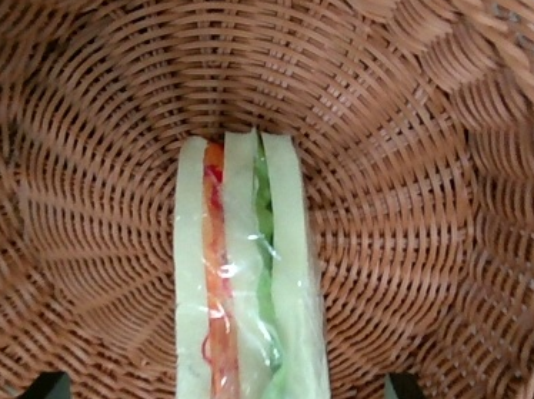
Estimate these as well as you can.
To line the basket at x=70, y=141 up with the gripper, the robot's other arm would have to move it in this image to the right.
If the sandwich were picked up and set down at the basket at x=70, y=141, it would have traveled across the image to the left.
